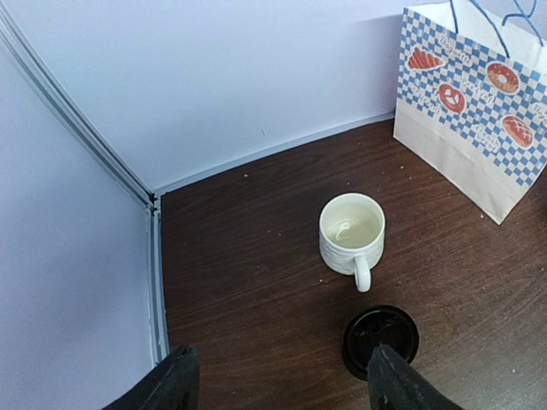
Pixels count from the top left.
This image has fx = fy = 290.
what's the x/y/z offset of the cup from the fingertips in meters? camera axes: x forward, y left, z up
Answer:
0.356, -0.113, 0.043
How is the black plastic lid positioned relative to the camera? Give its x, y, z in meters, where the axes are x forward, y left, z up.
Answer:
0.321, -0.125, -0.137
